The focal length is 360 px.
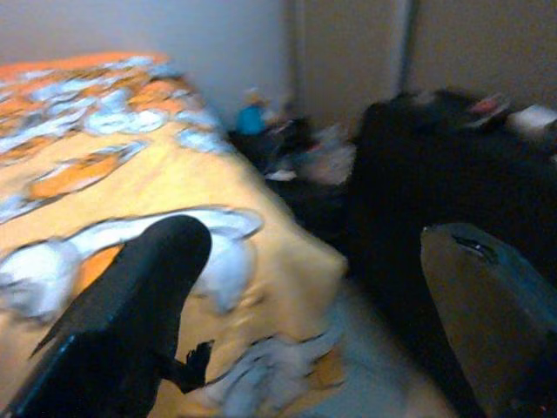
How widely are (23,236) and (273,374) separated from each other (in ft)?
1.194

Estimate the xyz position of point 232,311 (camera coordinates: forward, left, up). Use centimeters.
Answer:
(42.1, 5.7, -12.1)

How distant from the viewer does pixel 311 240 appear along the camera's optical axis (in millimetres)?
503

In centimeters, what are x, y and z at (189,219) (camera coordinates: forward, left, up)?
(9.7, 2.5, -0.3)

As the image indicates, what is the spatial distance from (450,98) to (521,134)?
0.700 ft

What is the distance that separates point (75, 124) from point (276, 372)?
1.973 feet

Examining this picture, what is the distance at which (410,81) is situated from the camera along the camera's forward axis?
1019 millimetres

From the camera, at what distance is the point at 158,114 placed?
724 mm

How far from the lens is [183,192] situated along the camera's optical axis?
47.8 centimetres

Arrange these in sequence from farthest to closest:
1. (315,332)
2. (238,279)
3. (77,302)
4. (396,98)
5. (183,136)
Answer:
1. (396,98)
2. (183,136)
3. (315,332)
4. (238,279)
5. (77,302)

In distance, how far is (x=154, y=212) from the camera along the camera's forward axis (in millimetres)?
447

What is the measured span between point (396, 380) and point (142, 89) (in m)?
0.934

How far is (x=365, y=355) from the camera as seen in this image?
2.930 ft

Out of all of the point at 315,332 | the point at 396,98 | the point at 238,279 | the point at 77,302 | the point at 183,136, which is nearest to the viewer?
the point at 77,302

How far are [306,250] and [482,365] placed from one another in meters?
0.406

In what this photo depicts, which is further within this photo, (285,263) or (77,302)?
(285,263)

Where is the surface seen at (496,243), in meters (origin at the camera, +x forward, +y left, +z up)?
(0.075, -0.046, -0.007)

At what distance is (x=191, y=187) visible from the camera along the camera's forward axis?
1.602 feet

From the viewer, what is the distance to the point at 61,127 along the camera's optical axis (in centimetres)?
69.7

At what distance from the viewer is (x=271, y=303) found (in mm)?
444

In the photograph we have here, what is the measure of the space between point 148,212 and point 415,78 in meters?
0.862

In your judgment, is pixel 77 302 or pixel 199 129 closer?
pixel 77 302

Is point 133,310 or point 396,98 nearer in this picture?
point 133,310
